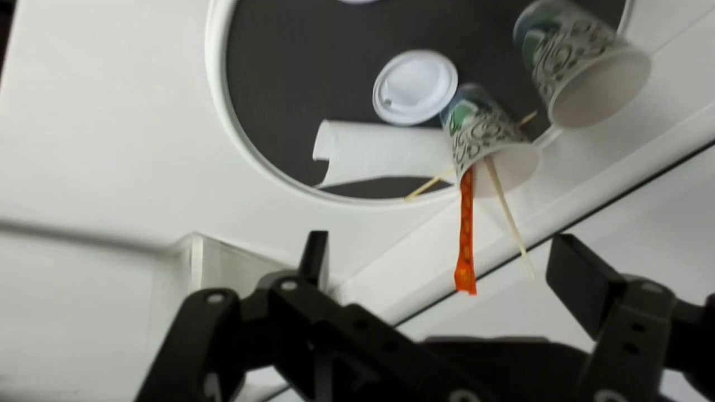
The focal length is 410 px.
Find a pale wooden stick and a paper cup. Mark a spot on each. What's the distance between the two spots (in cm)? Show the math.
Pale wooden stick: pixel (529, 116), depth ≈ 50.6 cm
Paper cup: pixel (589, 68), depth ≈ 32.8 cm
Offset across the image ≈ 2.6 cm
Depth offset = 50.6 − 32.8 = 17.8 cm
Straight-line distance = √(offset across the image² + depth offset²) = √(2.6² + 17.8²) = 18.0 cm
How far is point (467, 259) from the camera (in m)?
0.399
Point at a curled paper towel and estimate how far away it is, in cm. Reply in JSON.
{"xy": [371, 151], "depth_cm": 49.9}
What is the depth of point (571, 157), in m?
0.555
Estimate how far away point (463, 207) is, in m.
0.418
